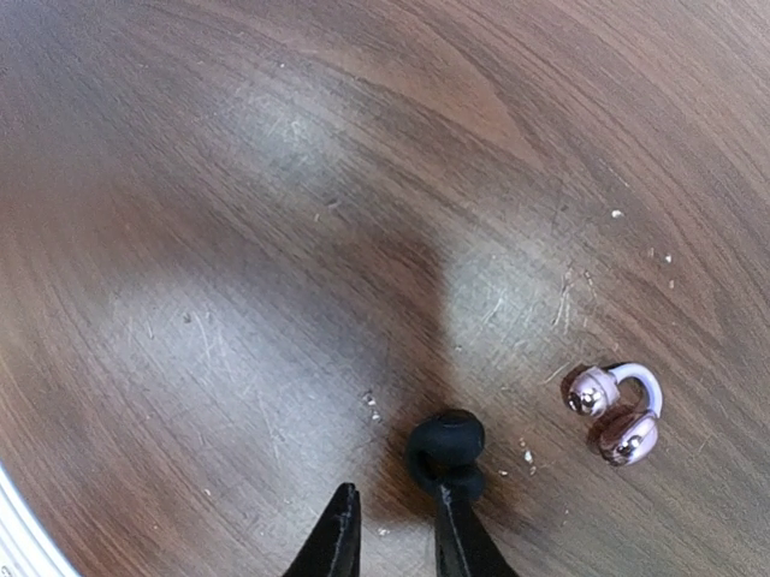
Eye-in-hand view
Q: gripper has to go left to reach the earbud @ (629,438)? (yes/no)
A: no
